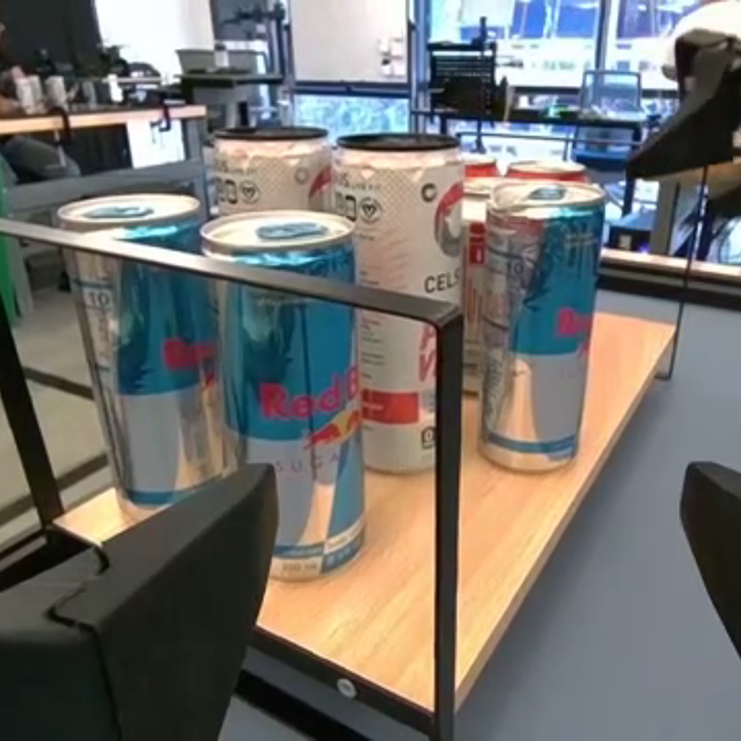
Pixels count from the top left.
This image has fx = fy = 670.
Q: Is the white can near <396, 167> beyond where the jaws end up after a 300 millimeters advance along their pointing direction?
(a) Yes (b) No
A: b
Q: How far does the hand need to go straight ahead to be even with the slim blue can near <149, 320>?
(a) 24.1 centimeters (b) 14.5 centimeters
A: b
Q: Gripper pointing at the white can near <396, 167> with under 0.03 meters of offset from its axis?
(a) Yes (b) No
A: b
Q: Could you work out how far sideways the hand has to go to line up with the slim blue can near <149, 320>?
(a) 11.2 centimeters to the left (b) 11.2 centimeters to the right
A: a
